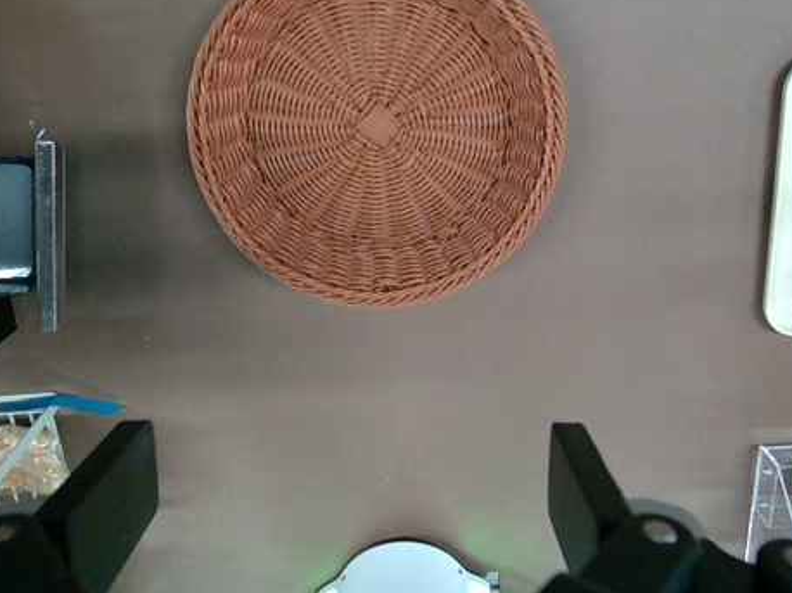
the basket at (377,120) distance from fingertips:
16 inches.
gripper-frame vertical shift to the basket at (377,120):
Up by 3 inches.
